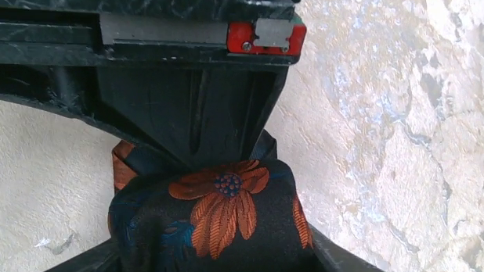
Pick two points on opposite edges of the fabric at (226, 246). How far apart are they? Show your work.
Physical size ≈ 5.8 cm
Edges: (122, 262), (311, 234)
Size in pixels = sqrt((311 - 122)^2 + (262 - 234)^2) = 191 px
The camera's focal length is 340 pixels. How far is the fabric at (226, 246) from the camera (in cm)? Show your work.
Depth = focal length * physical size / size in pixels = 340 * 5.8 / 191 = 10.3 cm
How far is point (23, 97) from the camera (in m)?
0.091
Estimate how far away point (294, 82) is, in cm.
18.9
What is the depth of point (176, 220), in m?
0.100
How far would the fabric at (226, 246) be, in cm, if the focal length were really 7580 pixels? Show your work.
Depth = focal length * physical size / size in pixels = 7580 * 5.8 / 191 = 230.2 cm
